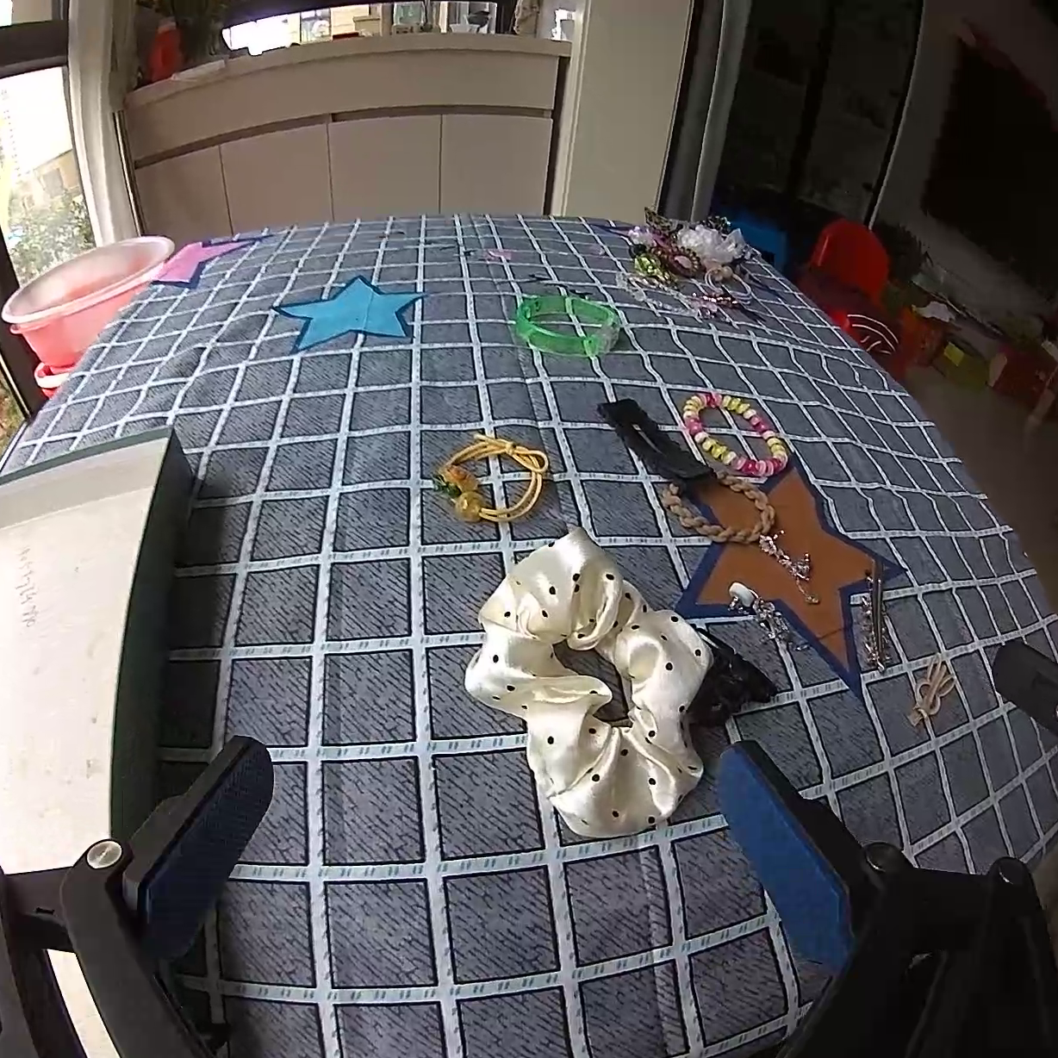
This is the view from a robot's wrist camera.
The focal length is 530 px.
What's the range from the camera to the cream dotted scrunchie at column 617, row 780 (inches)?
6.1 inches

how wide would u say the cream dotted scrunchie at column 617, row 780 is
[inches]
2.5 inches

